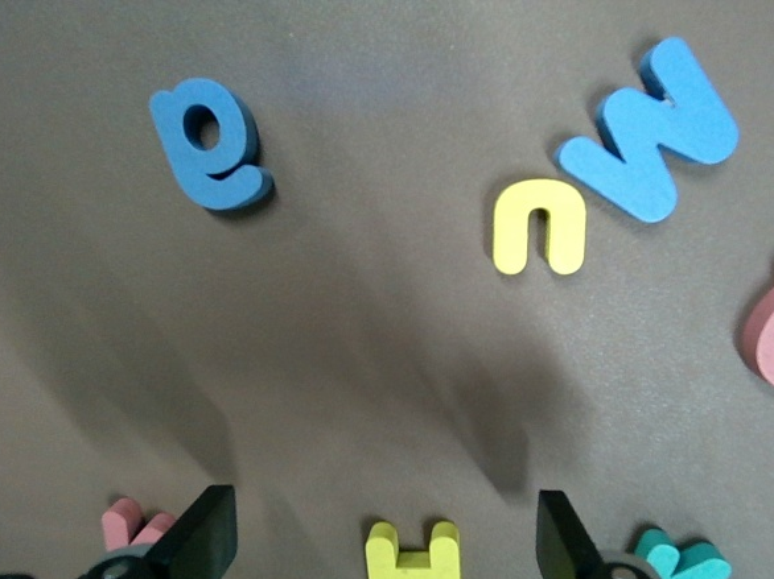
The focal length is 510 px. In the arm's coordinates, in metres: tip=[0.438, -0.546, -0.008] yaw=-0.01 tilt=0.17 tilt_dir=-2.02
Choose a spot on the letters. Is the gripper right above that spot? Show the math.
Letters: pixel (414, 569)
Spot straight below the gripper: (388, 513)
Error right in the picture ≈ 0.008 m
Error up in the picture ≈ -0.015 m
Picture right, in the arm's axes = (cos(yaw), sin(yaw)) = (cos(-0.01), sin(-0.01)) = (1.000, -0.010)
Picture up, in the arm's axes = (-sin(yaw), cos(yaw)) = (0.010, 1.000)
Move = error right × picture right + error up × picture up = 0.008 × (1.000, -0.010) + (-0.015) × (0.010, 1.000) = (0.008, -0.015) m
Goal = tip + move = (0.438, -0.546) + (0.008, -0.015) = (0.446, -0.561) m
Length of the move = √(0.008² + (-0.015)²) = 0.017 m
Lined up (within 0.02 m)? 0.017 < 0.02, so yes
